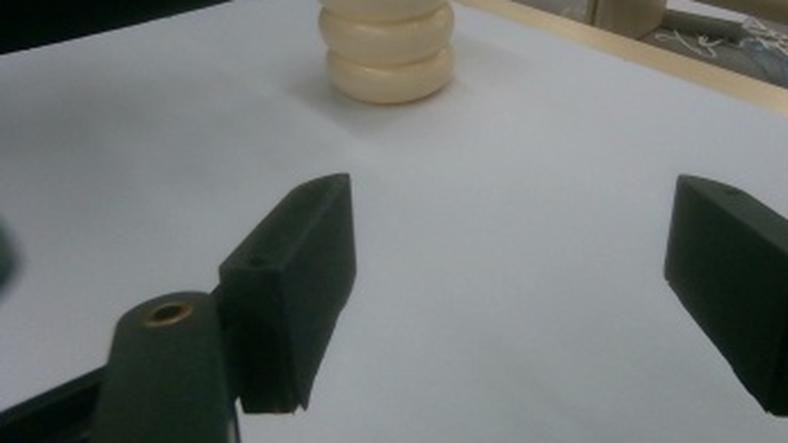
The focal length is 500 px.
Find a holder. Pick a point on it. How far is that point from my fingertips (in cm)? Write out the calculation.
Where the fingertips would meet: at (504, 200), depth ≈ 11.2 cm
Holder: at (384, 19), depth ≈ 33.6 cm
Forward = object depth - fingertip depth = 33.6 - 11.2 = 22.4 cm
Right of the fingertips ≈ -6.3 cm
Down from the fingertips ≈ -10.9 cm
Straight-line distance = √(forward² + right² + down²) = √(22.4² + (-6.3)² + (-10.9)²) = 25.7 cm
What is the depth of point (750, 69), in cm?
192.9
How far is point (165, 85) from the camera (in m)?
0.399
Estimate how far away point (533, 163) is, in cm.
32.6
